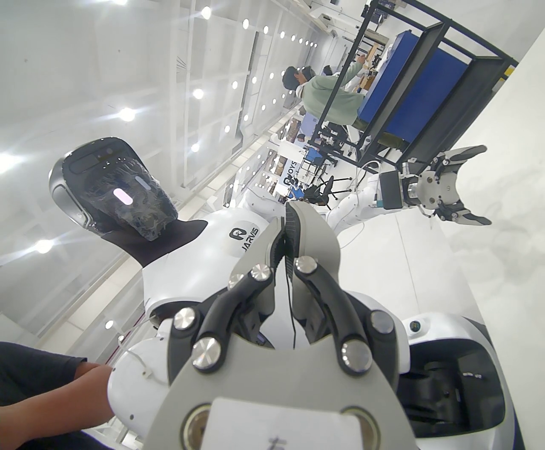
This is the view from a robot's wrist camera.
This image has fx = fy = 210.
- Which has more distance from the camera: the point at (133, 112) or the point at (207, 143)?
Options: the point at (207, 143) | the point at (133, 112)
- the point at (207, 143)
- the point at (337, 296) vs the point at (261, 32), which is further away
Options: the point at (337, 296) | the point at (261, 32)
- the point at (261, 32)
- Which is nearer to us in this shot, the point at (84, 111) or the point at (183, 12)?
Options: the point at (183, 12) | the point at (84, 111)
- the point at (84, 111)
- Length of the straight line joining the point at (207, 143) and the point at (84, 111)?
Options: 18.79 m | 2.84 m | 10.01 m | 5.34 m
- 2.84 m
- how far is it the point at (133, 112) to the point at (337, 296)
Options: 6.56 m | 1.90 m | 2.87 m | 4.34 m
- 4.34 m
- camera to the point at (222, 29) distance pls
Options: 4.01 m | 2.07 m
- 4.01 m
